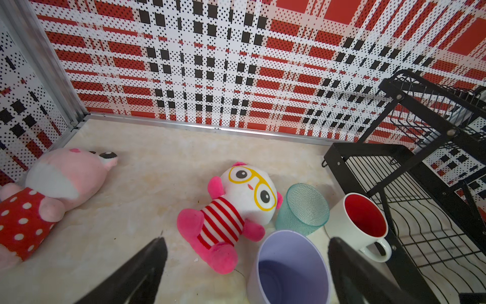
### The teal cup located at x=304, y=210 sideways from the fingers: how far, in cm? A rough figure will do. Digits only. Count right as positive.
10

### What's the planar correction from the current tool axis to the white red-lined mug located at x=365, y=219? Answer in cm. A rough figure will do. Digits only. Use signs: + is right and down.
[25, 19]

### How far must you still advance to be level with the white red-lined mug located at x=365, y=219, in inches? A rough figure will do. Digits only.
8

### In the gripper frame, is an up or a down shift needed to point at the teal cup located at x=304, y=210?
down

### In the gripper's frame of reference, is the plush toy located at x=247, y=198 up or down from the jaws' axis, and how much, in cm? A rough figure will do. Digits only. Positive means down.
12

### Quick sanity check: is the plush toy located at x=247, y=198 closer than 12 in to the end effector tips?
Yes

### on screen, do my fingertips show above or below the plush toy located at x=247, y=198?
Below

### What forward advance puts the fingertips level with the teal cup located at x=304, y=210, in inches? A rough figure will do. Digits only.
6

